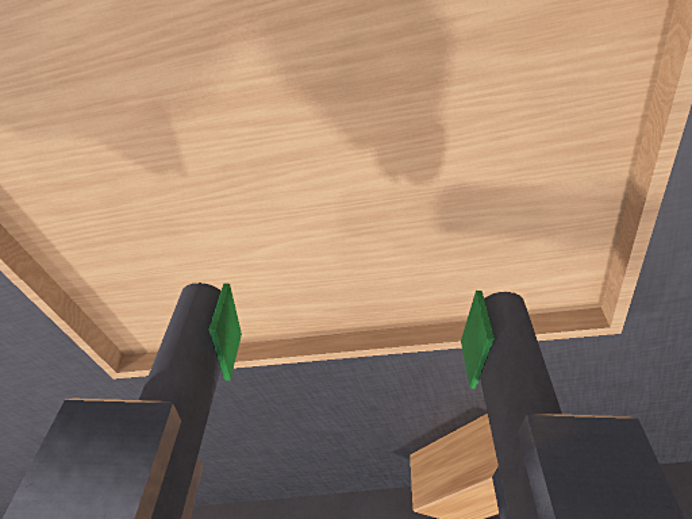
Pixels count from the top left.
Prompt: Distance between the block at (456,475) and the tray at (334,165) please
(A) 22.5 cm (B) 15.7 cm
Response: (A)

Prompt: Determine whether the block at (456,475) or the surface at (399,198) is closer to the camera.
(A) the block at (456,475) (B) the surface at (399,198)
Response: (B)

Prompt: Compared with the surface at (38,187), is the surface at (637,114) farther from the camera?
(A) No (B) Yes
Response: (A)

